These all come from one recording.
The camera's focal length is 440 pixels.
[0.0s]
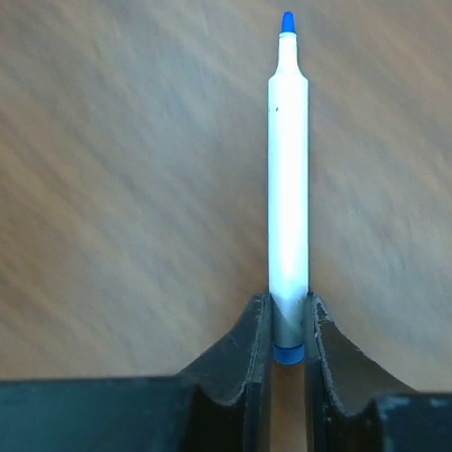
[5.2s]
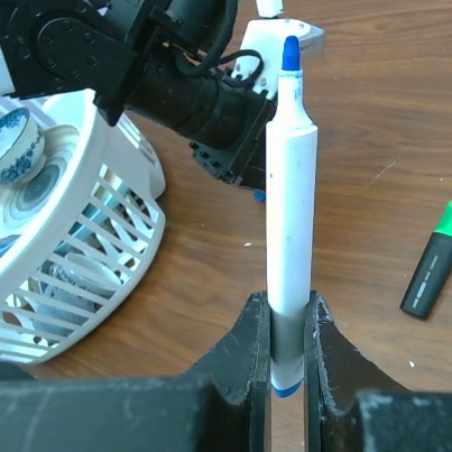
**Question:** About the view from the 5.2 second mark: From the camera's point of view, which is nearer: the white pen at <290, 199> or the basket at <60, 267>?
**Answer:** The white pen

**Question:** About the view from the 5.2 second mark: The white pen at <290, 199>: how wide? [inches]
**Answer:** 0.5 inches

